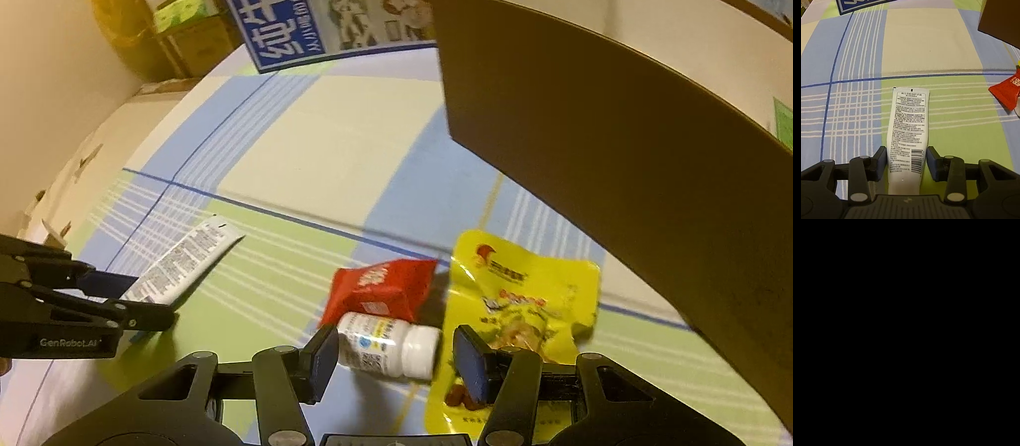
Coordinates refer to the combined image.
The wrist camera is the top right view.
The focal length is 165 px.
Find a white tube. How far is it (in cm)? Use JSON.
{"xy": [908, 129], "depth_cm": 16.9}
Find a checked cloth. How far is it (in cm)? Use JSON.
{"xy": [924, 43], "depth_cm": 24.1}
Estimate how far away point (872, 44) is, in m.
0.24
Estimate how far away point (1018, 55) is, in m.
0.24
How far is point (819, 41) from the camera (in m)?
0.25
